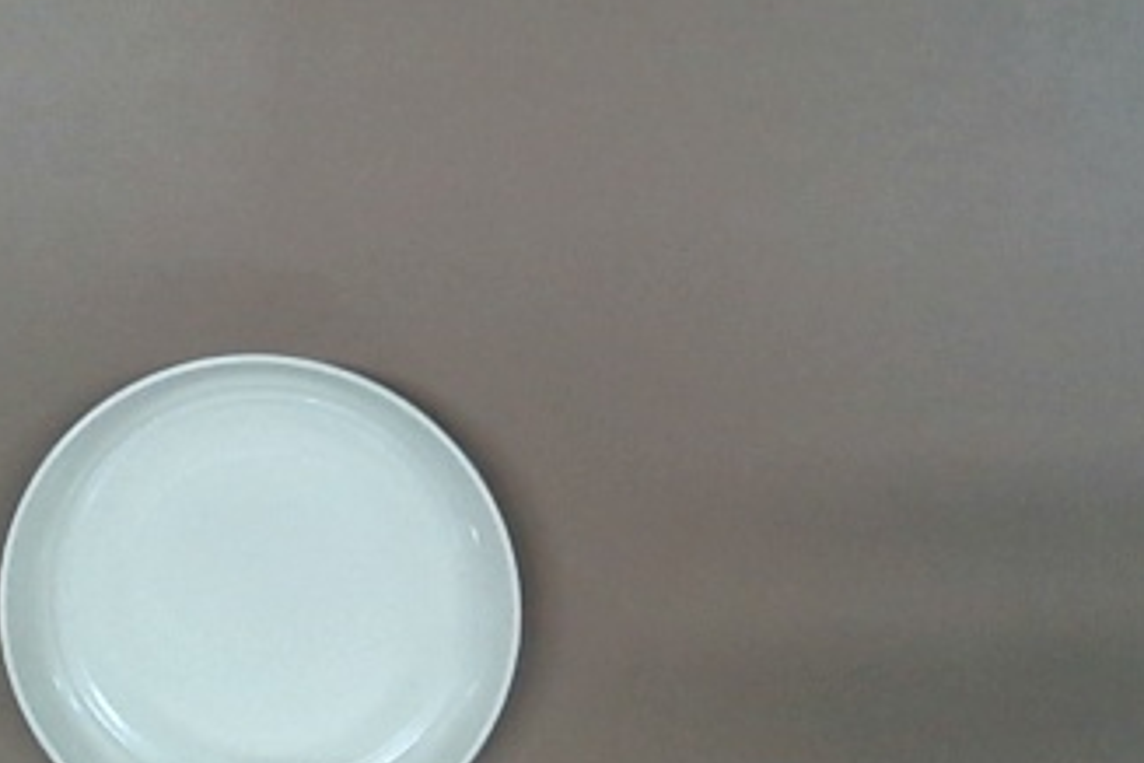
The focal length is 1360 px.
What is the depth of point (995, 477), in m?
0.523
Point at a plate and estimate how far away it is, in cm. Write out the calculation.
Pixel: (257, 586)
Endpoints: (1, 609), (519, 609)
Size in pixels = 519 − 1 = 518 px
Physical size ≈ 19.7 cm
Depth = focal length × physical size / size in pixels = 1360 × 19.7 / 518 = 51.7 cm
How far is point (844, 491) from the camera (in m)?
0.525
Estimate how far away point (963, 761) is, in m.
0.535
